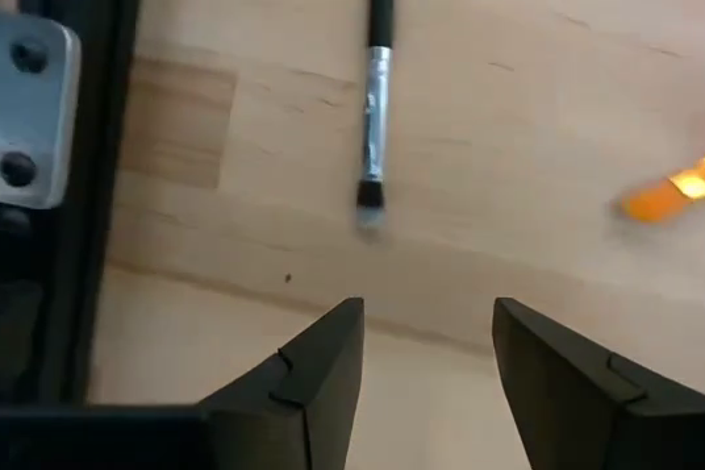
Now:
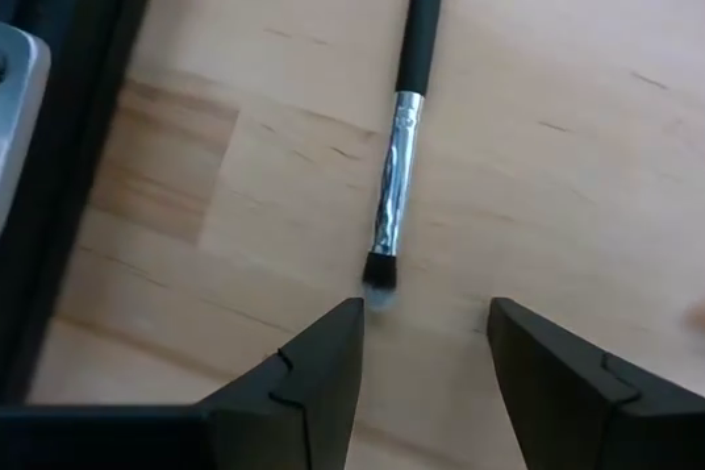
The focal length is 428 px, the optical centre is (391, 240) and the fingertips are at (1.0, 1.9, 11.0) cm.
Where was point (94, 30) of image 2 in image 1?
[105, 16]
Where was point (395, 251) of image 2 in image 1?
[380, 177]
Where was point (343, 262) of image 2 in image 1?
[338, 191]
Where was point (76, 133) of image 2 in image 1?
[103, 107]
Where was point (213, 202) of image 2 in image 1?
[225, 153]
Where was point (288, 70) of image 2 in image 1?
[275, 36]
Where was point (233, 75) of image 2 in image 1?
[230, 45]
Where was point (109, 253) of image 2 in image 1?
[142, 206]
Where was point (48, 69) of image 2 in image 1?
[80, 53]
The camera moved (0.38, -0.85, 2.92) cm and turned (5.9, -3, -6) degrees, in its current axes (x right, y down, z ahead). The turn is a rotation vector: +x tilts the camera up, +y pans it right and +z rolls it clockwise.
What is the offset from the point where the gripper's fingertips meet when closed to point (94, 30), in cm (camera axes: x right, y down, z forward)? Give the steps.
In image 1: (105, 16)
Lens distortion: small
With the camera's turn undone = (105, 16) rotated by (-5.9, 3, 6) degrees = (170, 50)
Disparity in x = 170 − 94 = 76 px
Pixels from centre = 170 − 391 = -221 px
Depth = (focal length × move right − pixels from centre × move ahead) / disparity = (428 × 0.38 − (-221) × 2.92) / 76 = (162.64 − (-645.32)) / 76 = 807.96 / 76 = 10.6 cm
Right of the camera ≈ -7.5 cm
Down from the camera ≈ -5.3 cm
Offset = (right, down, depth) − fingertips = (-7.5, -5.3, 10.6) − (1.0, 1.9, 11.0) = (-8.5, -7.2, -0.4) cm
Between the fingers? no
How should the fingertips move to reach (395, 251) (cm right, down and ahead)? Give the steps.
In image 1: (380, 177)
Lens distortion: small
With the camera's turn undone = (380, 177) rotated by (-5.9, 3, 6) degrees = (407, 222)
Disparity in y = 222 − 251 = -29 px
Pixels from centre = 222 − 240 = -18 px
Depth = (focal length × move down − pixels from centre × move ahead) / disparity = (428 × (-0.85) − (-18) × 2.92) / (-29) = (-363.8 − (-52.56)) / (-29) = -311.24 / (-29) = 10.7 cm
Right of the camera = (x − centre x) × depth / focal length = (395 − 391) × 10.7 / 428 = 0.1 cm
Down from the camera = (y − centre y) × depth / focal length = (251 − 240) × 10.7 / 428 = 0.3 cm
Offset = (right, down, depth) − fingertips = (0.1, 0.3, 10.7) − (1.0, 1.9, 11.0) = (-0.9, -1.6, -0.3) cm
Between the fingers? maybe
